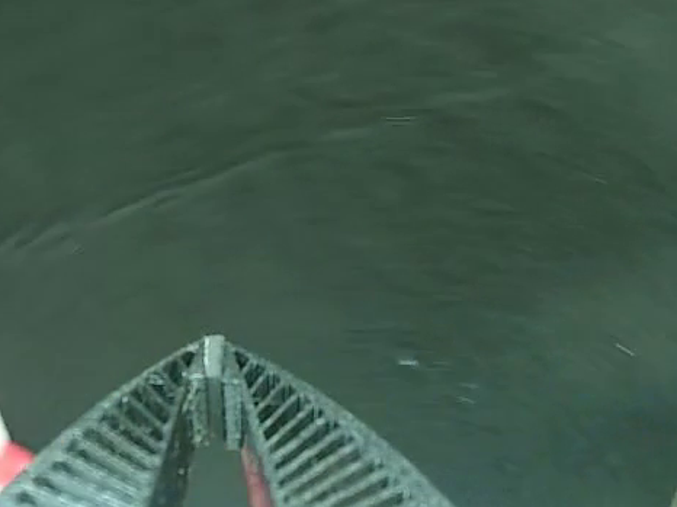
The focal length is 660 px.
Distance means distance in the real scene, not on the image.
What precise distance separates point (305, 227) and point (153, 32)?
11.0 centimetres

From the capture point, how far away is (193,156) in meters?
0.292

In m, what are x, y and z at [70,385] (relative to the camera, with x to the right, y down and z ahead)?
(-0.121, 0.060, 0.288)

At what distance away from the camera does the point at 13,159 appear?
0.286 m

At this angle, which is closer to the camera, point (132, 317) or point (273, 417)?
point (273, 417)

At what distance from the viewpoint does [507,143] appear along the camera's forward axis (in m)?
0.298

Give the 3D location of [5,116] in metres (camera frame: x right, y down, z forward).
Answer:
(-0.149, -0.061, 0.286)

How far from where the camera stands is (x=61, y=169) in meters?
0.288

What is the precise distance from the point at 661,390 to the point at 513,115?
0.136 metres

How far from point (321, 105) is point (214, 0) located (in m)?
0.066

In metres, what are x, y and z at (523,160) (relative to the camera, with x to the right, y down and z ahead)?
(0.080, -0.040, 0.299)

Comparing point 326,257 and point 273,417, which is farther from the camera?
point 326,257

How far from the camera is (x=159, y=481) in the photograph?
94 millimetres

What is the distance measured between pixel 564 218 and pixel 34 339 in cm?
24.1

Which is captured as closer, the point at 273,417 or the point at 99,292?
the point at 273,417

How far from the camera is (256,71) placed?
0.959 feet

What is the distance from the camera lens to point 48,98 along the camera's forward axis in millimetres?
288

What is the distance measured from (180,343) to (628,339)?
0.197 meters

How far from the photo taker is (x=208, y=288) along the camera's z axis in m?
0.292

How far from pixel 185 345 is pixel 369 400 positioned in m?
0.086

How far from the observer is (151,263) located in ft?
0.952
